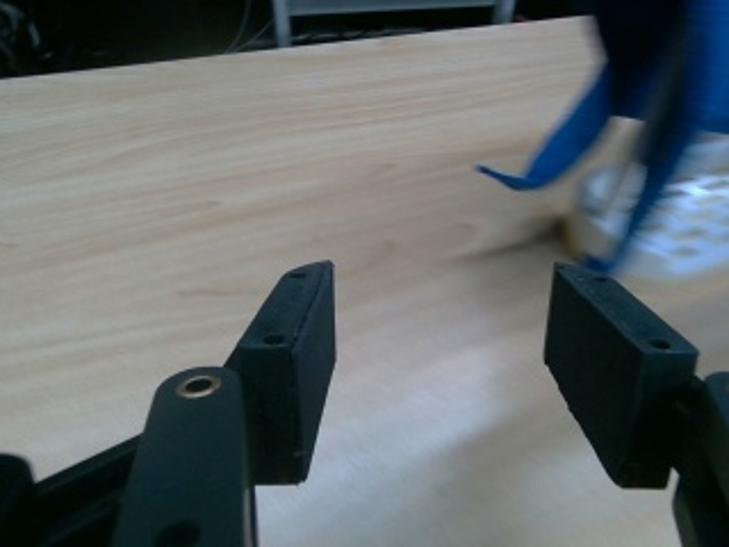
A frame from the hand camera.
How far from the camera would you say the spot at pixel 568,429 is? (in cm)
17.4 cm.

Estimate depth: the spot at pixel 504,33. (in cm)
42.5 cm.

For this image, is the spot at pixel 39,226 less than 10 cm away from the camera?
No.

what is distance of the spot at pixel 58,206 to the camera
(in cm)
25.8 cm.

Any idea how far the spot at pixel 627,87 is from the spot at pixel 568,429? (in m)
0.131 m.

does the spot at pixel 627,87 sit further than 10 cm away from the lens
Yes.

